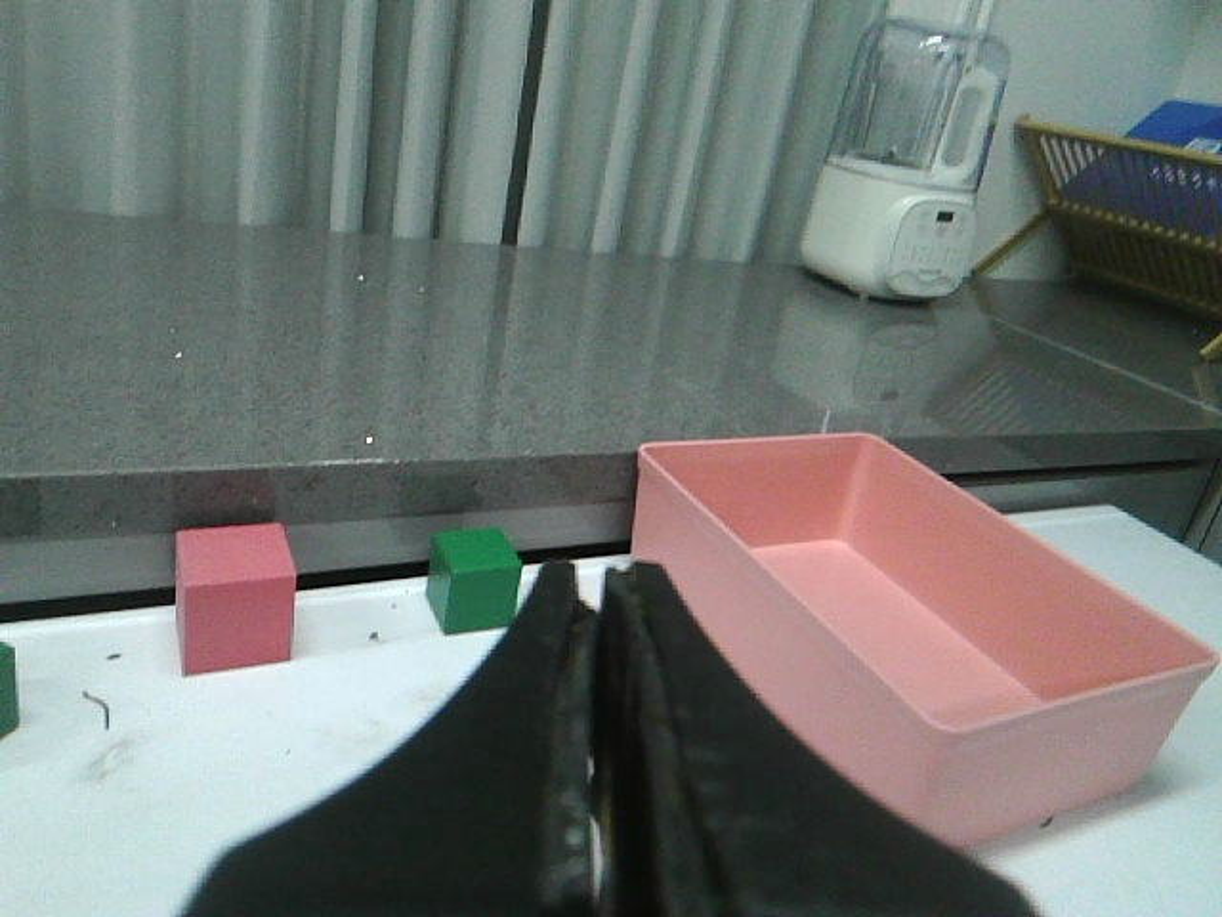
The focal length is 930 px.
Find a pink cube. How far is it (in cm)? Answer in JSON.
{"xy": [235, 577], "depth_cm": 52.8}
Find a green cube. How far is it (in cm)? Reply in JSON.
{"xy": [472, 564], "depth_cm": 60.5}
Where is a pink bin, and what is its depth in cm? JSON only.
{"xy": [990, 688], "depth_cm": 66.3}
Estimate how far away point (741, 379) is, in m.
0.912
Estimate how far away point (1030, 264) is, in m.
1.776
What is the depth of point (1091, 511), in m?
1.003
